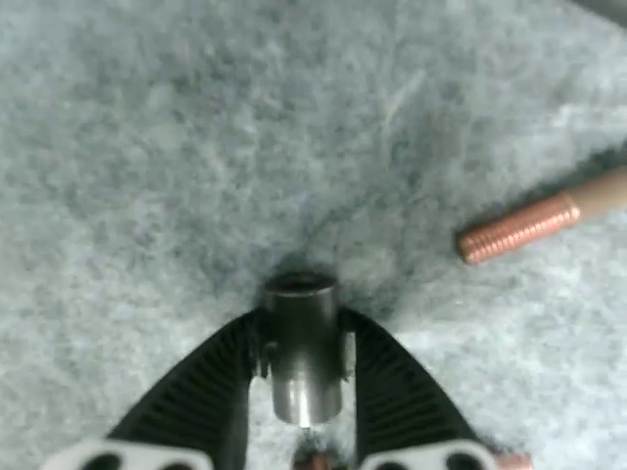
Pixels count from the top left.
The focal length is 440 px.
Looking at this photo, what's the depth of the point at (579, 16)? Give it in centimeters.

Roughly 10.3 centimeters from the viewpoint.

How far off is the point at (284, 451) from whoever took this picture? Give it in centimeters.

13.3 centimeters.

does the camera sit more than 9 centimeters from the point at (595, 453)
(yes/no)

yes

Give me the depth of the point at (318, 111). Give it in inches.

It's 4.1 inches away.

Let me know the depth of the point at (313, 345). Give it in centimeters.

Roughly 10.8 centimeters from the viewpoint.

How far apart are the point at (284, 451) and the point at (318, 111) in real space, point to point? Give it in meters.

roughly 0.099 meters

